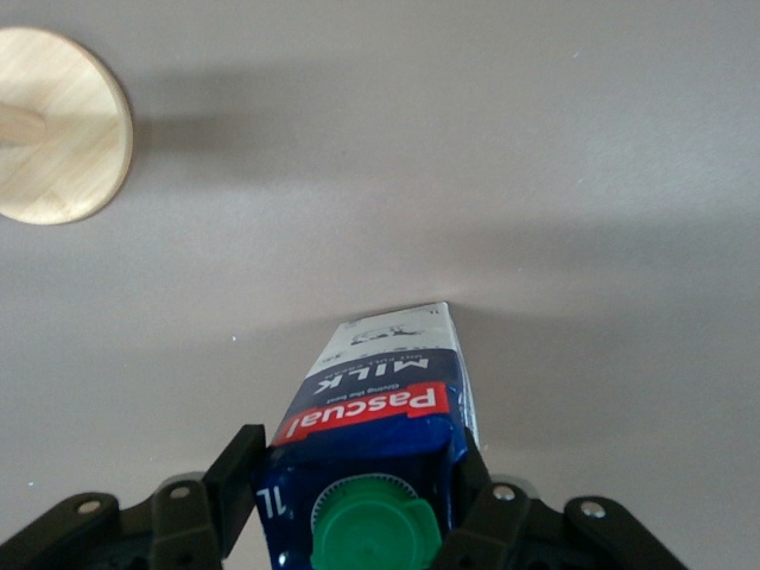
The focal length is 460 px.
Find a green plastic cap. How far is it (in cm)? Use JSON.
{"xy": [371, 527], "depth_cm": 11.8}
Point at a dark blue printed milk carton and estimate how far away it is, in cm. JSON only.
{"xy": [352, 483], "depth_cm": 12.4}
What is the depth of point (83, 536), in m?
0.10
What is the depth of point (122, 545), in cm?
10.1
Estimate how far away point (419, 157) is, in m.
0.31
